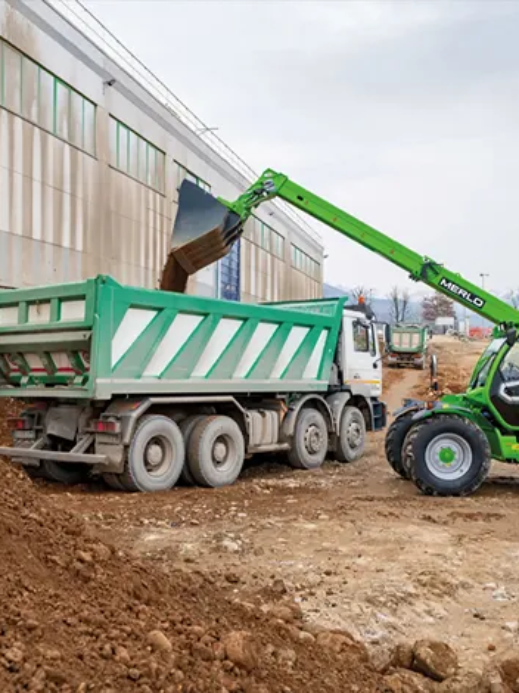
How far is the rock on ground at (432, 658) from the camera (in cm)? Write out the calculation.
Edges: (411, 661), (458, 661)
Actual size: about 24.8 cm
Size in the image = 458 - 411 = 47 px
Focal length: about 760 px
Depth = focal length * actual size / size in the image = 760 * 24.8 / 47 = 401.0 cm
